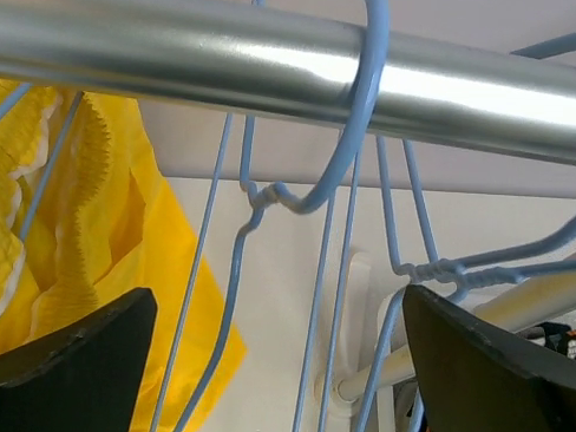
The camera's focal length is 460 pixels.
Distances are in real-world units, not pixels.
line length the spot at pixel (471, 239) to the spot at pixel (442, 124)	0.647 m.
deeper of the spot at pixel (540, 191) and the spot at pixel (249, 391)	The spot at pixel (540, 191).
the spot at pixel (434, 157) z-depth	0.637 m.
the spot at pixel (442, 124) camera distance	0.090 m.
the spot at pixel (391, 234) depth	0.654 m.
